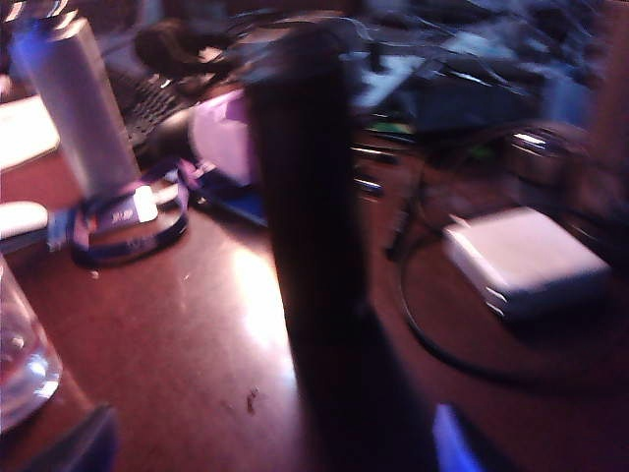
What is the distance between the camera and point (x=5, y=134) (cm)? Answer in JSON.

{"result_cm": 72.7}

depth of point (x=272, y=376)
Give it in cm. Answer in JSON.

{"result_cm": 28.9}

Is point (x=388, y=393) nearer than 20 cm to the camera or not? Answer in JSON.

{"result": false}

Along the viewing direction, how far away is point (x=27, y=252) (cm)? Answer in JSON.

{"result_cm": 44.9}

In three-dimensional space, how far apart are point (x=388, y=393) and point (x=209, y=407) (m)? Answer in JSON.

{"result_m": 0.110}

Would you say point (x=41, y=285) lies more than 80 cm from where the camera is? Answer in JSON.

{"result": false}

